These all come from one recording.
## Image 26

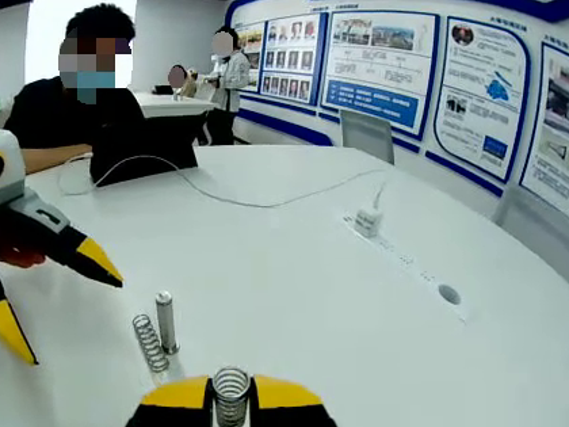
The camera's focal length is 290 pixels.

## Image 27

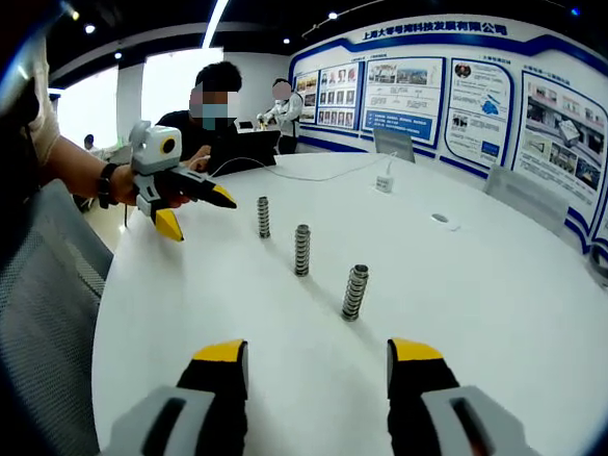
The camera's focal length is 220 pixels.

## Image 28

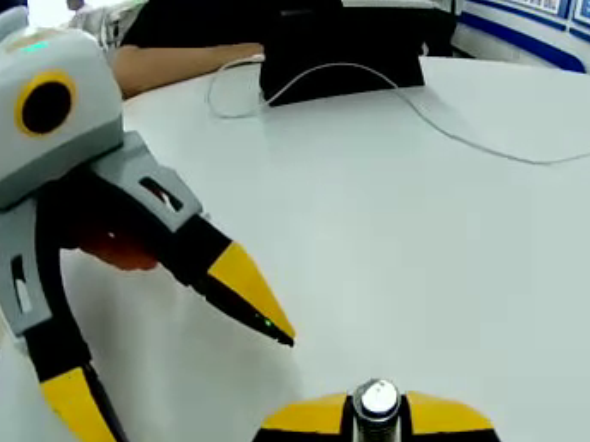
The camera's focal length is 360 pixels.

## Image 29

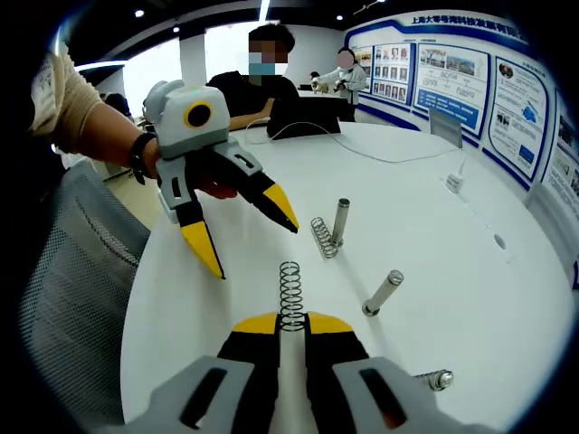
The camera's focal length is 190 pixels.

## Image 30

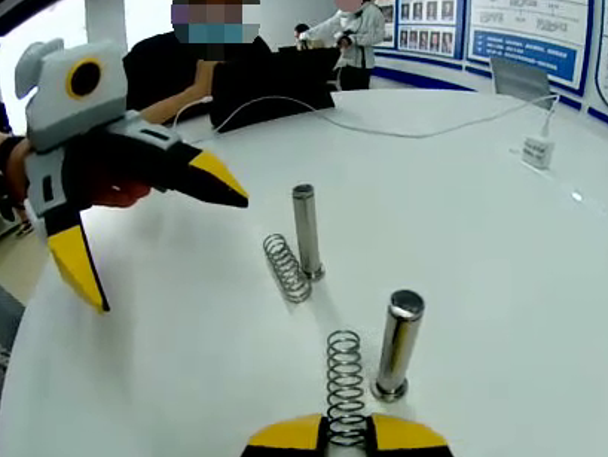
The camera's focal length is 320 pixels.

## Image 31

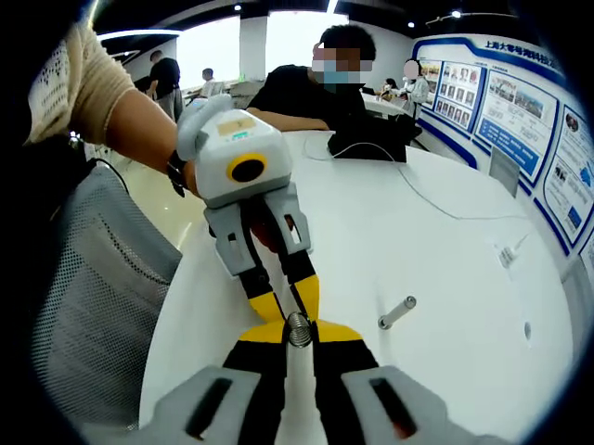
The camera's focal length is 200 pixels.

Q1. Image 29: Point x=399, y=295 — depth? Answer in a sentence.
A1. The depth of point x=399, y=295 is 0.161m.

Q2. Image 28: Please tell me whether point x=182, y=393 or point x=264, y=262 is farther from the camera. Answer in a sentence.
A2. Of point x=182, y=393 and point x=264, y=262, the one sitting further away is point x=264, y=262.

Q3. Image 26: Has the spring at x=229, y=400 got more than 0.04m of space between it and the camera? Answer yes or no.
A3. Yes

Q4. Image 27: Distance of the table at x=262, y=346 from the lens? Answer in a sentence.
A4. Looking through the camera, the table at x=262, y=346 is about 0.159m away.

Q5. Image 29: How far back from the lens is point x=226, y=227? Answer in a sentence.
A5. Point x=226, y=227 has a depth from the camera of 0.234m.

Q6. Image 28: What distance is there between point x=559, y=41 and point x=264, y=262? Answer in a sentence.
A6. From point x=559, y=41 to point x=264, y=262 it is 2.938m.

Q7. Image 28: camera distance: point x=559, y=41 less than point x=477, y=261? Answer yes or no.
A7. No

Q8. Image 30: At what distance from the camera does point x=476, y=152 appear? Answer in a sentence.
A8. Relative to the camera, point x=476, y=152 sits at a depth of 0.353m.

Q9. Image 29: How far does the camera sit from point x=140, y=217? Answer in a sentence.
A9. Seen from the camera, point x=140, y=217 lies at a depth of 1.458m.

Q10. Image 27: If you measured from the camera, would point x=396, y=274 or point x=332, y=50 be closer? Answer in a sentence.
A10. Comparing point x=396, y=274 with point x=332, y=50, the nearer to the camera is point x=396, y=274.

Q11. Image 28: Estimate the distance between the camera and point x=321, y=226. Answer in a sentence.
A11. Point x=321, y=226 sits 0.251m from the camera.

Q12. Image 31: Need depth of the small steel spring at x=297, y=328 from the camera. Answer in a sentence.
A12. The distance between the lens and the small steel spring at x=297, y=328 is 0.115m.

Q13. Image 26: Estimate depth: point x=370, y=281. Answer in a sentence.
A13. Relative to the camera, point x=370, y=281 sits at a depth of 0.333m.

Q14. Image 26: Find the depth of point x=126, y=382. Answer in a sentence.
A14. Point x=126, y=382 appears at a camera distance of 0.154m.

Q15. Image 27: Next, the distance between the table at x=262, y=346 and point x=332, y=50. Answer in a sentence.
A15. As the crow flies, the table at x=262, y=346 to point x=332, y=50 is 4.017m.

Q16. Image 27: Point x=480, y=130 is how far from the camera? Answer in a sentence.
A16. In camera coordinates, point x=480, y=130 has a depth of 1.357m.

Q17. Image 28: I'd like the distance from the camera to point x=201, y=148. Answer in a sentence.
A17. The depth of point x=201, y=148 is 0.363m.

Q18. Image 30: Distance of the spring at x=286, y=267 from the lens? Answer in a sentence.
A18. The distance between the camera and the spring at x=286, y=267 comes out to 0.192m.

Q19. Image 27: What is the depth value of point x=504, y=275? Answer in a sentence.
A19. Point x=504, y=275 sits 0.233m from the camera.

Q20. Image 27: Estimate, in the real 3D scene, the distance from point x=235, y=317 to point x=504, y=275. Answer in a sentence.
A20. The vector from point x=235, y=317 to point x=504, y=275 has a length of 0.385m.

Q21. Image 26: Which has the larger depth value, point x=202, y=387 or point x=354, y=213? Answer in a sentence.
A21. For point x=202, y=387 versus point x=354, y=213, the deeper object is point x=354, y=213.

